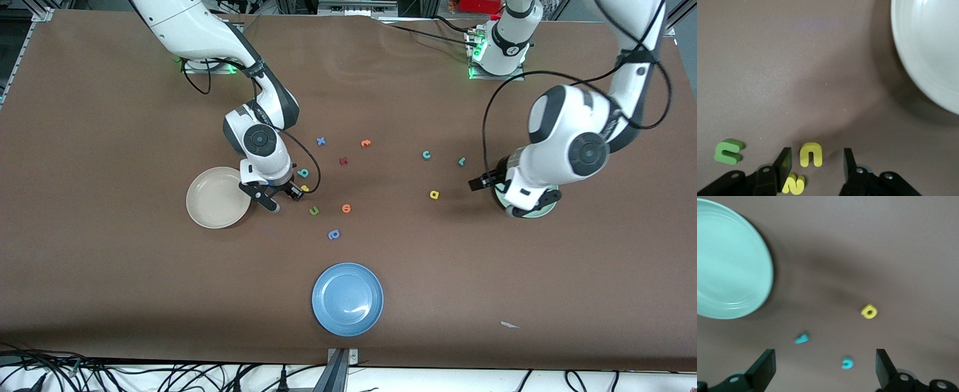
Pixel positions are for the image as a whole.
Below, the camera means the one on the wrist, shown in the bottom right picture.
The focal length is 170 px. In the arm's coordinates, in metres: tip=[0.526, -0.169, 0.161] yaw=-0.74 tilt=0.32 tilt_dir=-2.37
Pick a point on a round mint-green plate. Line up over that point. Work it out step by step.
Round mint-green plate: pixel (724, 264)
Where the gripper would land: (832, 286)
Gap right in the image ≈ -0.188 m
Gap up in the image ≈ 0.046 m
Image right, in the arm's axes = (cos(yaw), sin(yaw)) = (cos(-0.74), sin(-0.74)) = (0.738, -0.674)
Image up, in the arm's axes = (-sin(yaw), cos(yaw)) = (0.674, 0.738)
Move = gap right × image right + gap up × image up = -0.188 × (0.738, -0.674) + 0.046 × (0.674, 0.738) = (-0.108, 0.161) m
Goal = tip + move = (0.526, -0.169) + (-0.108, 0.161) = (0.418, -0.008) m
Length of the move = √((-0.108)² + 0.161²) = 0.194 m
Lined up before the move (within 0.02 m)? 0.194 ≥ 0.02, so no
